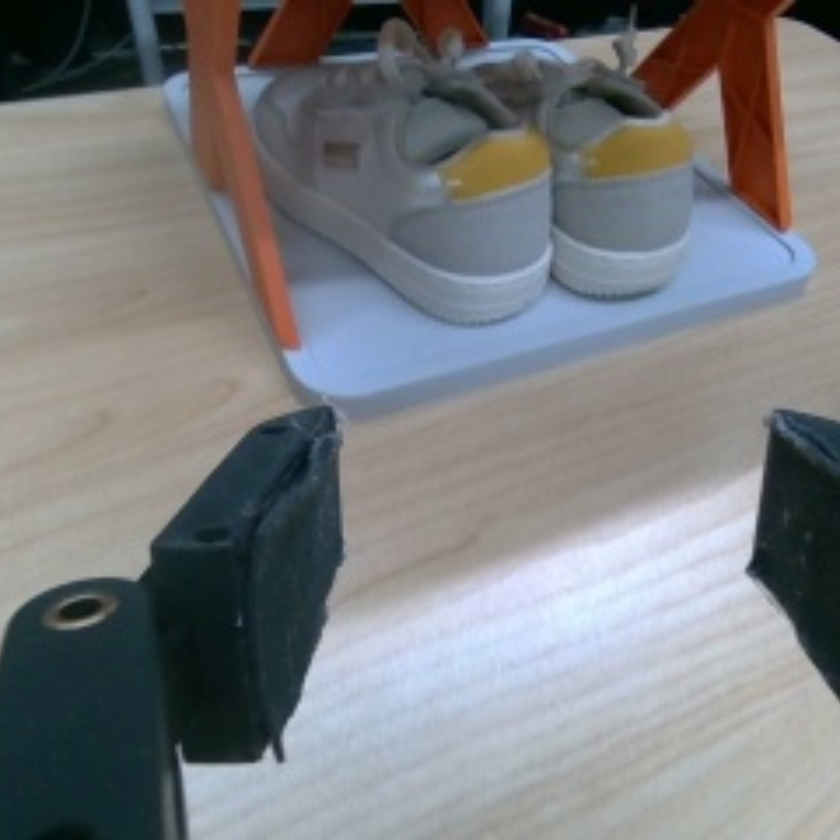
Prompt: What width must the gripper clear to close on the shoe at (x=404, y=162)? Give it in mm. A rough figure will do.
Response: 80 millimeters

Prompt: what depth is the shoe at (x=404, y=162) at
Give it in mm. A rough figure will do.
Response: 263 millimeters

